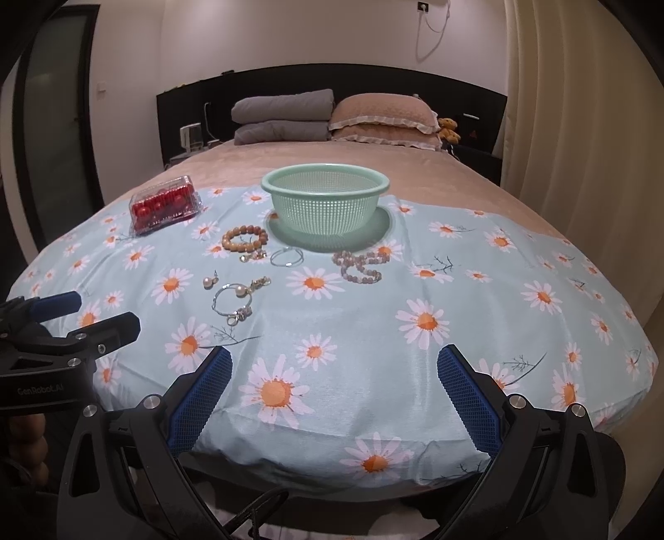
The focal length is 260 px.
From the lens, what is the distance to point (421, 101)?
1.308 m

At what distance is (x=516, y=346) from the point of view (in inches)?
8.28

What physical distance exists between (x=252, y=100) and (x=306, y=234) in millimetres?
1429

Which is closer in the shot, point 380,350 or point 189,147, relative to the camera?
point 380,350

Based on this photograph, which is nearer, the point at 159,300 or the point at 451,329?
the point at 451,329

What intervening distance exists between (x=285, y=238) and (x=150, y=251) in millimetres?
224

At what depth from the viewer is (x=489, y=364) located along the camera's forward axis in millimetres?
202

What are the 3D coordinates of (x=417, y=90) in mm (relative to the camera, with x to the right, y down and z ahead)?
(637, -1366, 1432)

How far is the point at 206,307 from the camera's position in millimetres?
257

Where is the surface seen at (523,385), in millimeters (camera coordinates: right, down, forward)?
(185, 105, 176)

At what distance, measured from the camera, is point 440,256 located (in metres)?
0.351

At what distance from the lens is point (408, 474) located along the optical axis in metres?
0.155

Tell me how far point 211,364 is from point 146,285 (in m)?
0.276

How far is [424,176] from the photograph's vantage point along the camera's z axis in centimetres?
72.1

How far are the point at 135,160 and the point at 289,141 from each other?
4.732 feet

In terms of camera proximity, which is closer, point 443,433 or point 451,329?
point 443,433

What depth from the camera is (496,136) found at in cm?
149.9

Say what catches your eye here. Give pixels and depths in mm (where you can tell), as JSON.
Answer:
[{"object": "pearl earring", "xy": [209, 282], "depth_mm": 283}, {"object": "mint green mesh basket", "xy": [325, 199]}, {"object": "pinkish bead bracelet", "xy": [361, 266]}, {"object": "thin silver hoop", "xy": [286, 256]}, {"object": "wooden bead bracelet", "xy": [245, 238]}]
